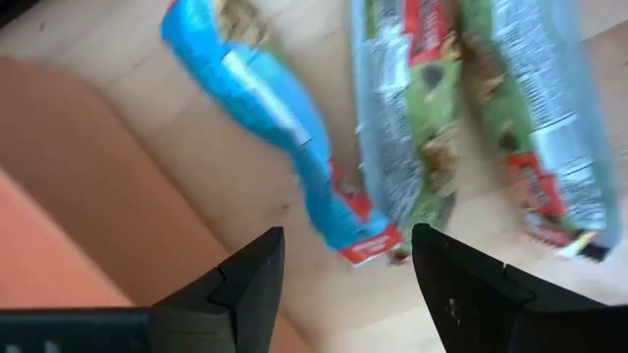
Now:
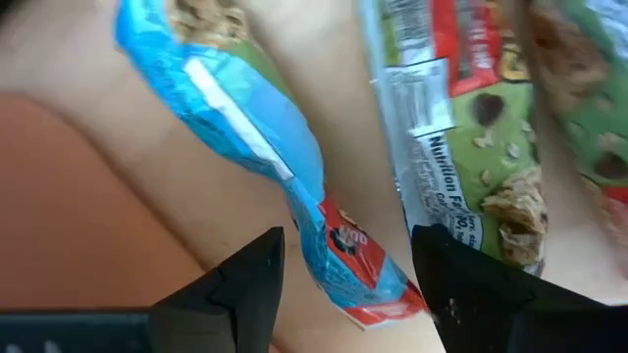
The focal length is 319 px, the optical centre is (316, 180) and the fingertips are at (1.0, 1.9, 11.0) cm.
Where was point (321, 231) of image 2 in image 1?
[328, 182]
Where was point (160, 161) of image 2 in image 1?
[177, 130]
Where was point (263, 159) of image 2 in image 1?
[284, 128]
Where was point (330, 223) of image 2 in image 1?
[336, 173]
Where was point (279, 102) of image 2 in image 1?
[296, 86]
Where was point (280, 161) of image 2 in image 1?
[298, 129]
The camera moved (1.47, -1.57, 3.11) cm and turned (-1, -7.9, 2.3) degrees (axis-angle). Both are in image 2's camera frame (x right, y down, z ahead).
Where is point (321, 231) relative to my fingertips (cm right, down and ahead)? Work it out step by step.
In image 1: (328, 182)
Lens distortion: small
With the camera's turn undone = (328, 182) rotated by (1, 7.9, -2.3) degrees = (373, 175)
Shift in y = 175 - 231 = -56 px
Pixels from centre = 175 - 180 = -5 px
Depth = (focal length * move down - pixels from centre * move ahead) / shift = (319 * (-1.57) - (-5) * 3.11) / (-56) = (-500.83 - (-15.55)) / (-56) = -485.28 / (-56) = 8.7 cm
Right of the camera = (x - centre x) * depth / focal length = (321 - 316) * 8.7 / 319 = 0.1 cm
Down from the camera = (y - centre y) * depth / focal length = (231 - 180) * 8.7 / 319 = 1.4 cm
Offset = (right, down, depth) - fingertips = (0.1, 1.4, 8.7) - (1.0, 1.9, 11.0) = (-0.9, -0.5, -2.3) cm
Between the fingers? maybe
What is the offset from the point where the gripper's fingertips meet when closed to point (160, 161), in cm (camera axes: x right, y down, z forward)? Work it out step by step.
In image 1: (177, 130)
Lens distortion: small
With the camera's turn undone = (177, 130) rotated by (1, 7.9, -2.3) degrees = (224, 131)
Shift in x = 224 - 160 = 64 px
Pixels from centre = 224 - 316 = -92 px
Depth = (focal length * move right - pixels from centre * move ahead) / shift = (319 * 1.47 - (-92) * 3.11) / 64 = (468.93 - (-286.12)) / 64 = 755.05 / 64 = 11.8 cm
Right of the camera = (x - centre x) * depth / focal length = (160 - 316) * 11.8 / 319 = -5.8 cm
Down from the camera = (y - centre y) * depth / focal length = (161 - 180) * 11.8 / 319 = -0.7 cm
Offset = (right, down, depth) - fingertips = (-5.8, -0.7, 11.8) - (1.0, 1.9, 11.0) = (-6.8, -2.6, 0.8) cm
Between the fingers? no
